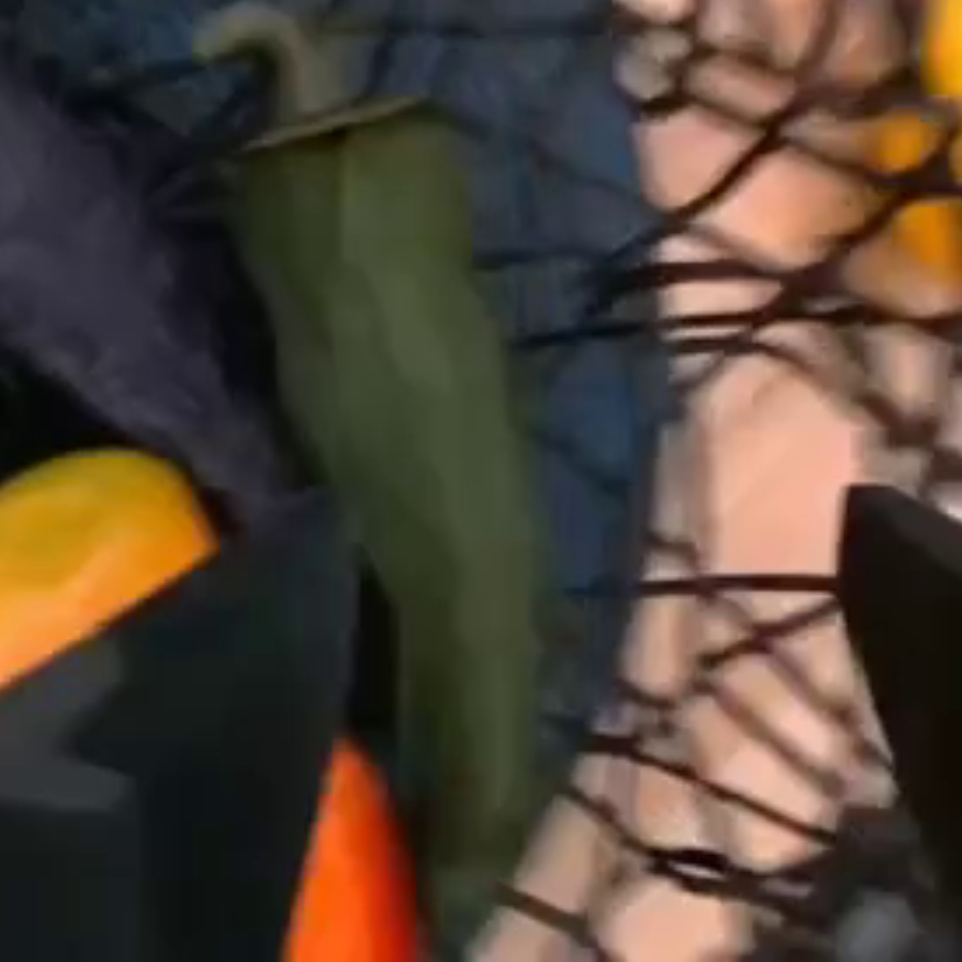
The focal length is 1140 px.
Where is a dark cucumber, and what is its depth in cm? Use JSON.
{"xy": [393, 407], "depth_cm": 16.5}
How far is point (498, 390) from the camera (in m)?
0.169
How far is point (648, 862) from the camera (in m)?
0.188
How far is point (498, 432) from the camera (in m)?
0.170
